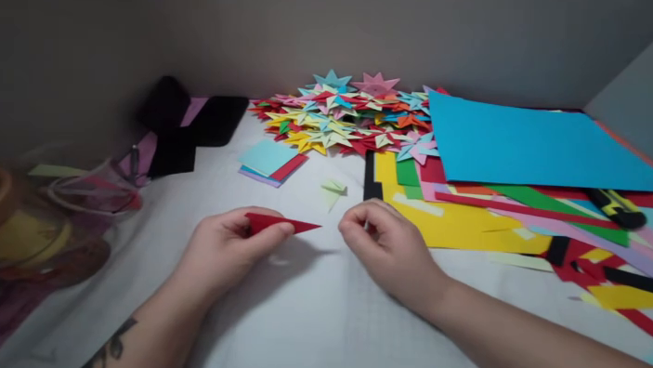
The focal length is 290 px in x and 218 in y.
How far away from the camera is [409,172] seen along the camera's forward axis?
42.5 cm

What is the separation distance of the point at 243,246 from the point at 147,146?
12.73 inches

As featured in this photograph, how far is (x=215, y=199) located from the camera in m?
0.395

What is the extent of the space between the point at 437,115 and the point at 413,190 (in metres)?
0.172

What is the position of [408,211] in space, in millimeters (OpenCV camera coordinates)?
(103, 41, 389)

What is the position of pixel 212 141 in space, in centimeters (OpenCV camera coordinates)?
(-19.0, -9.5, 47.2)

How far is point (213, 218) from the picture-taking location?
0.927 ft

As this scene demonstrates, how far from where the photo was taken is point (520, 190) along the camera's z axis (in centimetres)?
40.3

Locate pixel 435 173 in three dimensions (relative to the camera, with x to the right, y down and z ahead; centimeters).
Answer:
(15.3, -2.4, 41.9)

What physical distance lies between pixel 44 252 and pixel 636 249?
59.5cm

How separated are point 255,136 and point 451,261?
14.09 inches

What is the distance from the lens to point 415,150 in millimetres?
441

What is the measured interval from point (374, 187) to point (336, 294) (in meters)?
0.169

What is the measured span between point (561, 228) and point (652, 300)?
0.099 meters

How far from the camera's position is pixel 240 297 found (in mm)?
325

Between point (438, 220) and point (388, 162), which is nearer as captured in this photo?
point (438, 220)

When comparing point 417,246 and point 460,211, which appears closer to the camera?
point 417,246

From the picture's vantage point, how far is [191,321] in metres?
0.266

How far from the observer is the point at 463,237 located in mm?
367

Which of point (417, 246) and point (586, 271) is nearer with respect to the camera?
point (417, 246)

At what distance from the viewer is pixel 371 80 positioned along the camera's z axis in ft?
1.586
